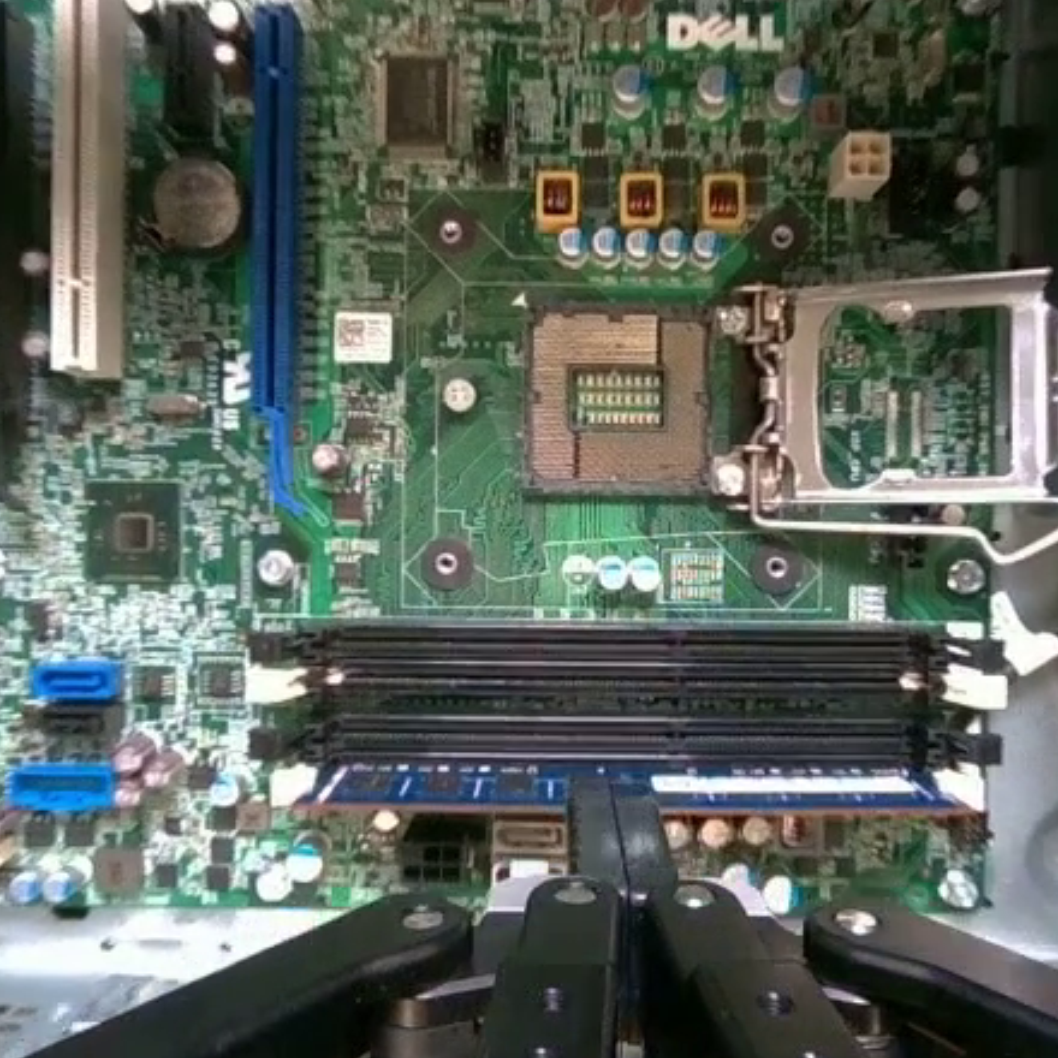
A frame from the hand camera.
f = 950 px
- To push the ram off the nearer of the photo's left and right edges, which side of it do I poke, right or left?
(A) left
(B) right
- A
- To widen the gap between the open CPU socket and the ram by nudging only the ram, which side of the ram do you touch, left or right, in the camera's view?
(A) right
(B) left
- B
